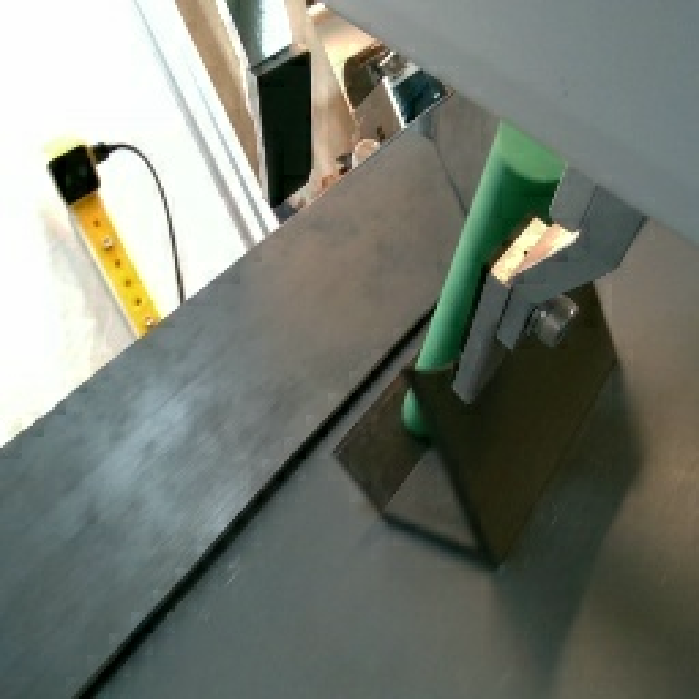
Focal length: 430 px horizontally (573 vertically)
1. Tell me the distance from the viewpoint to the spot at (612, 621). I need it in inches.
Roughly 5.3 inches.
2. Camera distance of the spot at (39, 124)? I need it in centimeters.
About 49.6 centimeters.
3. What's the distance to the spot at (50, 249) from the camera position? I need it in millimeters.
Looks like 496 millimeters.
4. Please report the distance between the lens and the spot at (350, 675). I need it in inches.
7.1 inches from the camera.
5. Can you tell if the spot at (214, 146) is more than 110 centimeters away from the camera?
no
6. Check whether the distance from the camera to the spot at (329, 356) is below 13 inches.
no
